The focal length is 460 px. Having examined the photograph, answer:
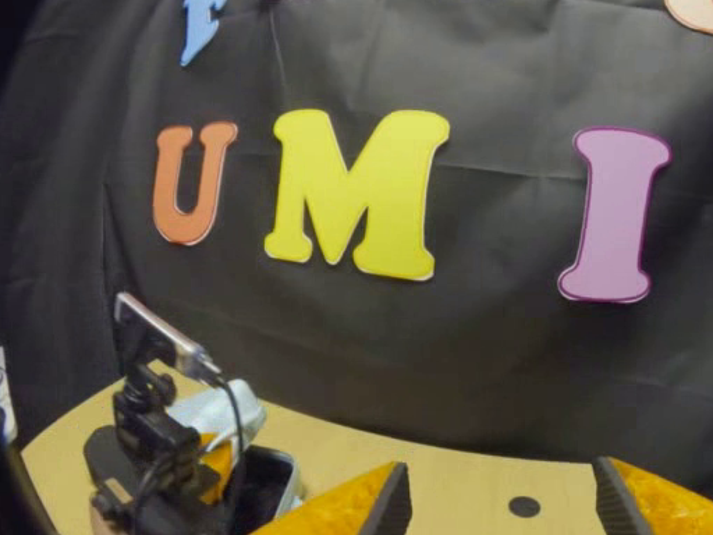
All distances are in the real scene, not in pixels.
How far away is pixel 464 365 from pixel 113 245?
1.00 metres

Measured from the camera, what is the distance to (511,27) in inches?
26.27

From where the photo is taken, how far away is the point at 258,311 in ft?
3.06

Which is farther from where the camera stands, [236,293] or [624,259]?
[236,293]

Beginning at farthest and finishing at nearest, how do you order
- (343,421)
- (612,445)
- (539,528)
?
(343,421), (612,445), (539,528)

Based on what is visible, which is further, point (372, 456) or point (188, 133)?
point (188, 133)

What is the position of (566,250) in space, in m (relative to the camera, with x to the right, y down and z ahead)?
(0.324, -0.036, 0.660)

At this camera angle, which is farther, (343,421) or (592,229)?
(343,421)

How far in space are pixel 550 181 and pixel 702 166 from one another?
27.0 cm

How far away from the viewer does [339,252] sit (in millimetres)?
825

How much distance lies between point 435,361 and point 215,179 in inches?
24.72

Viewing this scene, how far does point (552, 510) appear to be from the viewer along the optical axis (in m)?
0.61

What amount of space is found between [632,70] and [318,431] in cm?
97.6

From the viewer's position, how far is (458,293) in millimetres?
738

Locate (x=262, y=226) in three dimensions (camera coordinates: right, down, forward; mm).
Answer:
(-191, -94, 904)

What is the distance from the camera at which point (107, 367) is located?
1.14 metres

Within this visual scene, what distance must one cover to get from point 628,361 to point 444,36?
0.73 metres

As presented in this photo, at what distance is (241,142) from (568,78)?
0.65 metres

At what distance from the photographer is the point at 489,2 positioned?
67.2 centimetres

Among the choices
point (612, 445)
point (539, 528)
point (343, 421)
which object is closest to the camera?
point (539, 528)

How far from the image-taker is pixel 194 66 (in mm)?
963

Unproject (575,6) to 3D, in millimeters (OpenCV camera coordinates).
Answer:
(337, -542, 621)

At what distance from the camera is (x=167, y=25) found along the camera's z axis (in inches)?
39.64
